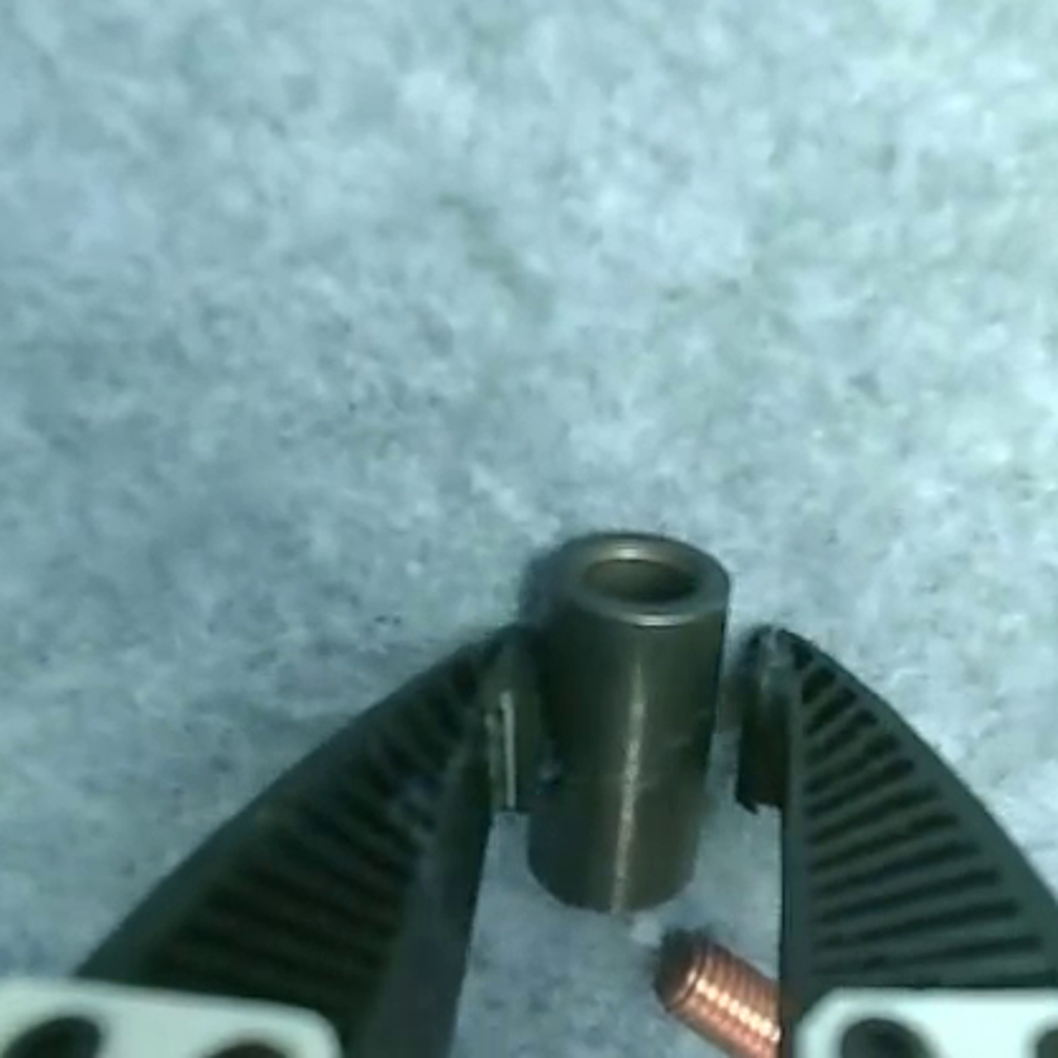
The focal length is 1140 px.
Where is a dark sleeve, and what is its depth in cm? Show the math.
Pixel: (618, 793)
Endpoints: (592, 910), (632, 535)
Size in pixels = √((632 - 592)² + (910 - 535)²) = 377 px
Real size ≈ 3.9 cm
Distance from the camera = focal length × real size / size in pixels = 1140 × 3.9 / 377 = 11.8 cm
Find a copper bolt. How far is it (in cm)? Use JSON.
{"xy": [715, 995], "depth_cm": 12.9}
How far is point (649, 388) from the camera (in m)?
0.110
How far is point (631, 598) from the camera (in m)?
0.114
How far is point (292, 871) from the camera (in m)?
0.084
